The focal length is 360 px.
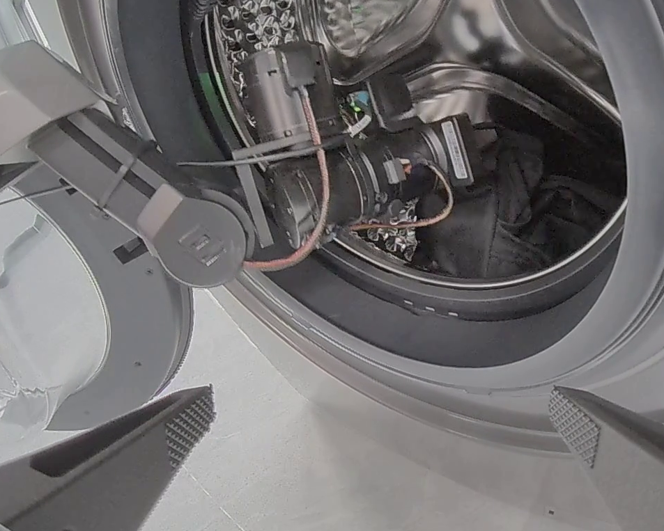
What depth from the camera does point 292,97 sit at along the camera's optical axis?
186 millimetres

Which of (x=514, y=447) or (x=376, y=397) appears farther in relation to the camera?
(x=376, y=397)

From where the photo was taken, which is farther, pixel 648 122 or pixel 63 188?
pixel 63 188

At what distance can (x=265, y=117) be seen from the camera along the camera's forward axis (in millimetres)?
191

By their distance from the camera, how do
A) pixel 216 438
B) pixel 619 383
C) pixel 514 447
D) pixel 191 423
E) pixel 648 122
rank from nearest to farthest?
1. pixel 648 122
2. pixel 191 423
3. pixel 619 383
4. pixel 514 447
5. pixel 216 438

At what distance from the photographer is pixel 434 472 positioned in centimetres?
46.0

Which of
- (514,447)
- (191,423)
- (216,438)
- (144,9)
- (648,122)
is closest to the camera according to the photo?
(648,122)

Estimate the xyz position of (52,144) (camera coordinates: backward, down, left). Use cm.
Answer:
(-16.0, -5.8, 15.0)

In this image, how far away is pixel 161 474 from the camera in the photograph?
0.080 meters

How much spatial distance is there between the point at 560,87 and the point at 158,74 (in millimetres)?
355

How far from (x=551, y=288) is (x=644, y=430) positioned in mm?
144

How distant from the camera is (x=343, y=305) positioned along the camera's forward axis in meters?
0.299

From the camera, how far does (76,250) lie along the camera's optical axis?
29.4cm

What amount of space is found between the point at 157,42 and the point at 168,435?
0.764 feet

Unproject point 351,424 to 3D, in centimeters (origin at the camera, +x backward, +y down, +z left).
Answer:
(-54.3, 24.5, -2.6)

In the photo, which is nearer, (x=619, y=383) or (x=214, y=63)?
(x=619, y=383)

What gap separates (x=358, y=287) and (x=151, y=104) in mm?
217

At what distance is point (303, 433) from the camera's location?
0.592 metres

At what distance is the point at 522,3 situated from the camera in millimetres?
241

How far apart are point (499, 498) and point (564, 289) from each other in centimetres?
36.1

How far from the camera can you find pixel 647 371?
10.9cm

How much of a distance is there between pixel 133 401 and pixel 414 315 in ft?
1.171

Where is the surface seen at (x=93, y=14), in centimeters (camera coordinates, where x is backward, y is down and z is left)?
(-18.2, -15.9, 16.6)
